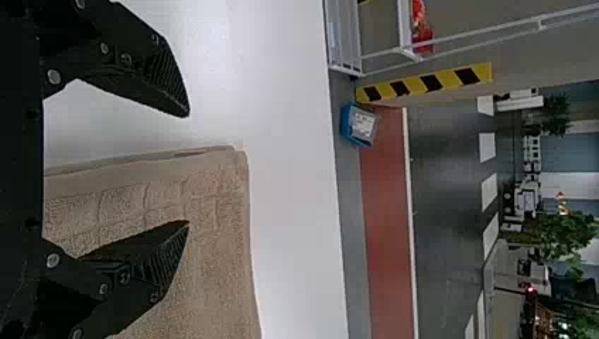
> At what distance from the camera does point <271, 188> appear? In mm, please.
Around 323 millimeters.
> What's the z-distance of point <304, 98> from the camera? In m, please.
Around 0.365 meters.
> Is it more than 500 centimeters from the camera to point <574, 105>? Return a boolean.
True
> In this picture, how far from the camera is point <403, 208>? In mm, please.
Around 2700 millimeters.
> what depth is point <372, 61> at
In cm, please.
Around 193.0 centimeters.
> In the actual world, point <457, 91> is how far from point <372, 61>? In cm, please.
Around 54.3 centimeters.
